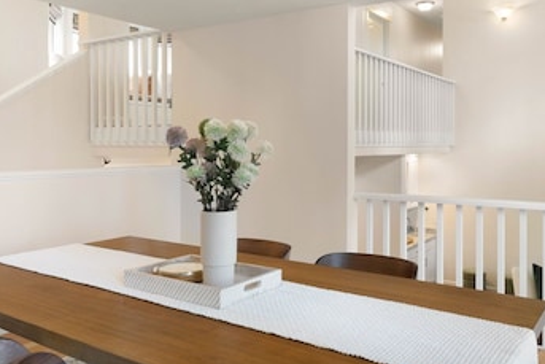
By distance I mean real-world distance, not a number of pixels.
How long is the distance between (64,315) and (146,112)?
141 inches

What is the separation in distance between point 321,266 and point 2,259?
137 cm

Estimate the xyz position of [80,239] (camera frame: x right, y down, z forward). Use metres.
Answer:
(-1.34, 0.40, 3.63)

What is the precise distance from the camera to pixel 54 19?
25.4 feet

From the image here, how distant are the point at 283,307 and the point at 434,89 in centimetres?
547

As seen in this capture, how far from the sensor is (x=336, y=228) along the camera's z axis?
11.7 ft

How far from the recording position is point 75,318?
1.48 m

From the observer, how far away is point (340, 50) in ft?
11.4

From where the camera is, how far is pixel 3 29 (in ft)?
19.8

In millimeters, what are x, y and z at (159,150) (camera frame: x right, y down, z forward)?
(-1071, -316, 4856)

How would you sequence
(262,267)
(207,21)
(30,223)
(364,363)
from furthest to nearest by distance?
1. (207,21)
2. (30,223)
3. (262,267)
4. (364,363)

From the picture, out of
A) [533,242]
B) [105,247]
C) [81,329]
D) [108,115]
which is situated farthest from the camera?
[533,242]

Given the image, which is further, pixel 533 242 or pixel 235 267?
pixel 533 242

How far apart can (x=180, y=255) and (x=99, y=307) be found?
0.72 m

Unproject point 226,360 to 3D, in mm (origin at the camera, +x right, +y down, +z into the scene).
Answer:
(-101, 410, 1169)

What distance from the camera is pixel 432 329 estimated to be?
131cm

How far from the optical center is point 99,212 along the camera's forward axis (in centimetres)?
376

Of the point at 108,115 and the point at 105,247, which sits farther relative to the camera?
the point at 108,115

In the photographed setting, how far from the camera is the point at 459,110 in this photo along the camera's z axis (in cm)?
701

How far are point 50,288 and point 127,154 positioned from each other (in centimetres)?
350

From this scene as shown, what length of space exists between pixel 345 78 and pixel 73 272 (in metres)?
2.25

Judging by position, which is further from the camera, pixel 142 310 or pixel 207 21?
pixel 207 21

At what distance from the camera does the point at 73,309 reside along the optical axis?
1570mm
